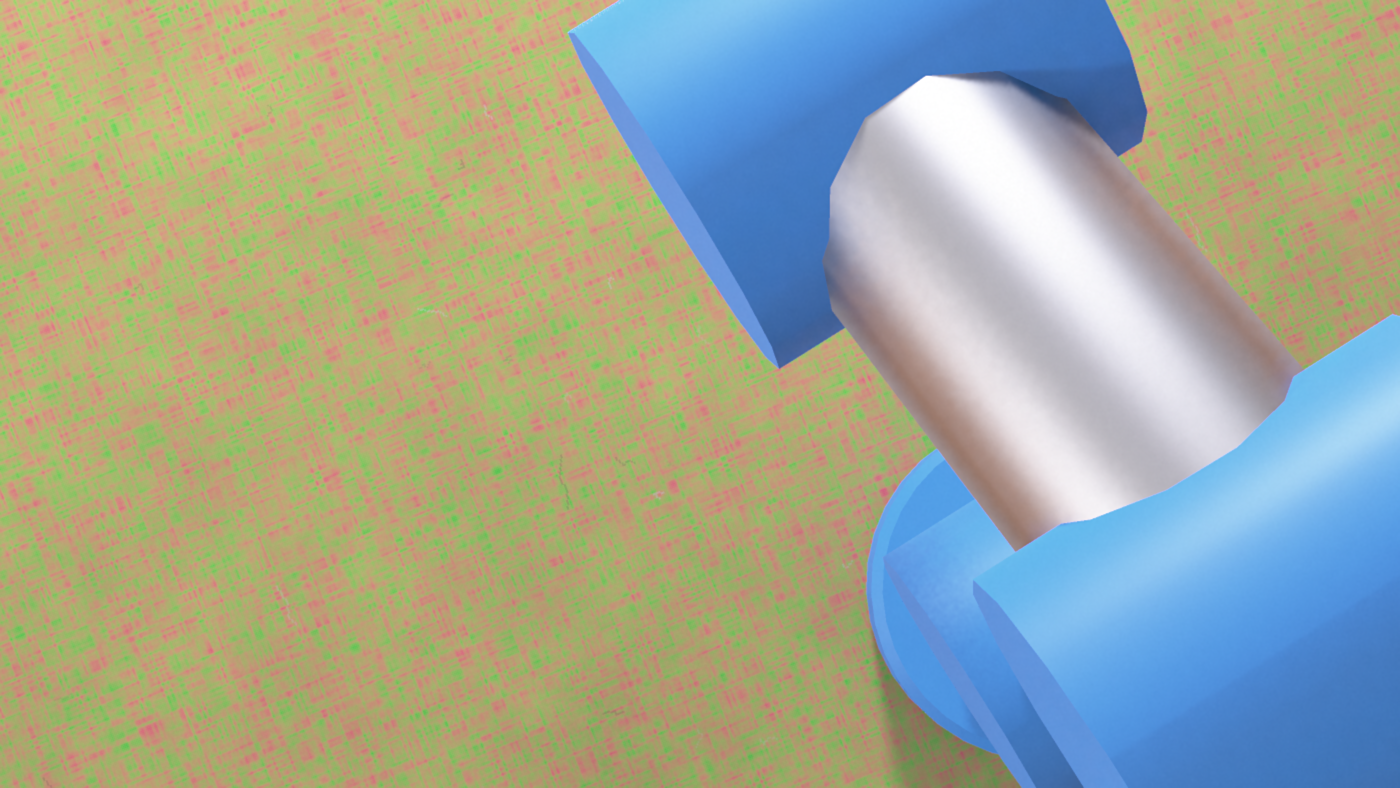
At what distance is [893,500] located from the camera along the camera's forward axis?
934 mm

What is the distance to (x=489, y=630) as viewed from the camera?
0.956 metres

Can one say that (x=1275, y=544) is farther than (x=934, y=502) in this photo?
No

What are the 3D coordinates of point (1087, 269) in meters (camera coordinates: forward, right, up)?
(0.535, 0.085, 0.027)

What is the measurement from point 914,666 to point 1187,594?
43.9 centimetres

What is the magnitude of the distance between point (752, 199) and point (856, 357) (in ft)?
1.311

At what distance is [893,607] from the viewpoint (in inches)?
36.30

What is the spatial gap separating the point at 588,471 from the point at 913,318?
418 mm

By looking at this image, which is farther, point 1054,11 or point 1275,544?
point 1054,11

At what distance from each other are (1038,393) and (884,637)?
404 mm

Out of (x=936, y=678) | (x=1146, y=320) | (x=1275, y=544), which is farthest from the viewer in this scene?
(x=936, y=678)

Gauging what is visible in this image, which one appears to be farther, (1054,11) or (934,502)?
(934,502)

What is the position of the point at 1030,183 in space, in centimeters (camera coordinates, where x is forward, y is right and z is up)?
(54.9, 7.4, 4.7)

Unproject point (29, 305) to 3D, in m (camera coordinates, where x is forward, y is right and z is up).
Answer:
(0.963, -0.264, 0.035)

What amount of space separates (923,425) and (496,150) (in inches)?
16.94

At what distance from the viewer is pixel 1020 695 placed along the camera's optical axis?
2.390 feet

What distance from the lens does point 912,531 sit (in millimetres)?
923

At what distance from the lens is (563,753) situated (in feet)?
3.130

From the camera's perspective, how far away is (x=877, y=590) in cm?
92.4

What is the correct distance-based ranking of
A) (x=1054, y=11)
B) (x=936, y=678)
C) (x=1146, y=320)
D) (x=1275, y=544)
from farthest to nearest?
(x=936, y=678) → (x=1054, y=11) → (x=1146, y=320) → (x=1275, y=544)

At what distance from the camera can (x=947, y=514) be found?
92.4 cm

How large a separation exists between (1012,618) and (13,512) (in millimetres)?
566

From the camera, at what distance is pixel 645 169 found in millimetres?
644
